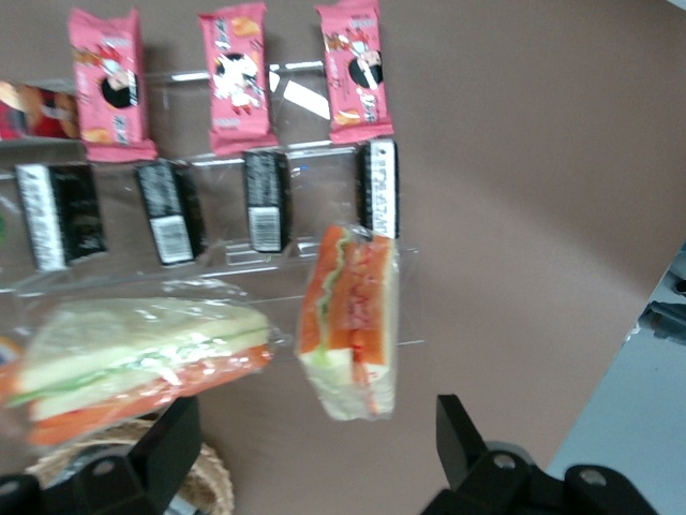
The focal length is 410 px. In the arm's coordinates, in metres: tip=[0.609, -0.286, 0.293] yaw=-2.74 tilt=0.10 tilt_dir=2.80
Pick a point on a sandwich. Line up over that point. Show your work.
Sandwich: pixel (348, 315)
Spot straight below the gripper: (320, 347)
Error right in the image ≈ 0.016 m
Error up in the image ≈ 0.009 m
Image right, in the arm's axes = (cos(yaw), sin(yaw)) = (cos(-2.74), sin(-2.74)) = (-0.920, -0.391)
Image up, in the arm's axes = (-sin(yaw), cos(yaw)) = (0.391, -0.920)
Move = error right × image right + error up × image up = 0.016 × (-0.920, -0.391) + 0.009 × (0.391, -0.920) = (-0.011, -0.015) m
New position = tip + move = (0.609, -0.286) + (-0.011, -0.015) = (0.598, -0.301) m
Distance to move = √((-0.011)² + (-0.015)²) = 0.019 m
Lined up before moving (within 0.02 m)? 0.019 < 0.02, so yes
